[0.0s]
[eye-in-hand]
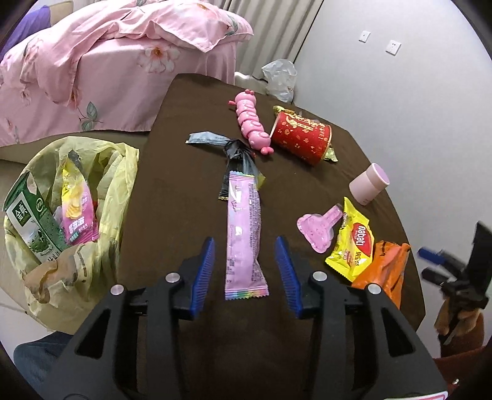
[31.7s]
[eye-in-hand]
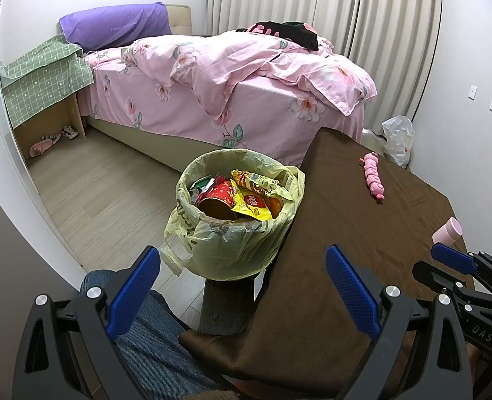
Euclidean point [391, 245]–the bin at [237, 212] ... 28.0 cm
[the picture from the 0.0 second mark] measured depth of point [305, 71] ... 147.9 cm
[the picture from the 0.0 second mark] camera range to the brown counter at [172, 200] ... 17.2 cm
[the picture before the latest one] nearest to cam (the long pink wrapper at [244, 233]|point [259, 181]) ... The long pink wrapper at [244, 233]
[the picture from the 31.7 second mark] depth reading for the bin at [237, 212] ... 35.3 cm
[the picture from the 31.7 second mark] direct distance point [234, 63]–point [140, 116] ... 62.5 cm
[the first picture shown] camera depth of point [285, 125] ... 25.5 cm
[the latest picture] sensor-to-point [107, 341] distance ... 4.4 cm
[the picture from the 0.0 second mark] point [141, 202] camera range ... 15.8 cm
